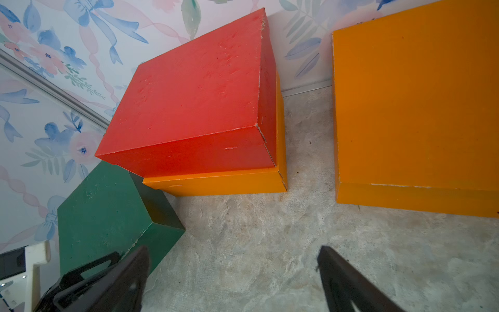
- the red shoebox at x=193, y=121 left/right of gripper: left
- left/right shift for the bottom orange shoebox at x=267, y=180: right by 2.2 inches
- jaw tips to the bottom orange shoebox at x=267, y=180 forward along the gripper's pointing direction: 8.9 inches
